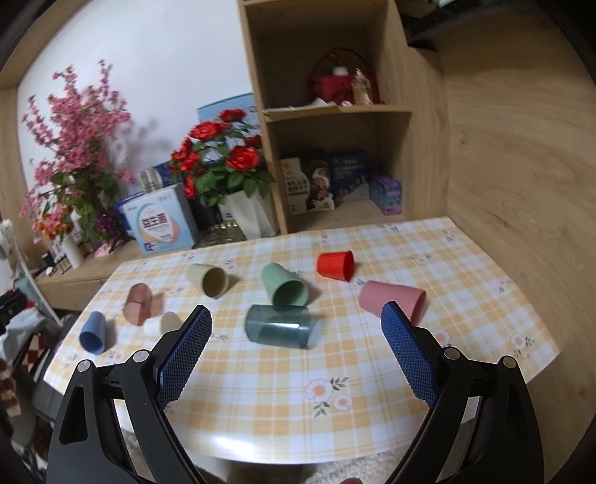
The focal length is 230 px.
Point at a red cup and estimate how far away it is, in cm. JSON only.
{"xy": [332, 264], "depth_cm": 46.0}
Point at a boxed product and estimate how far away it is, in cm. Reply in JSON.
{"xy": [307, 174], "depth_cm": 80.1}
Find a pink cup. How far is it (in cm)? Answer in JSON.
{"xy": [375, 295], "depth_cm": 35.5}
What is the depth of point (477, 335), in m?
0.279
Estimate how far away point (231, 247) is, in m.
0.697
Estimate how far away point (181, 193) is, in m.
0.749
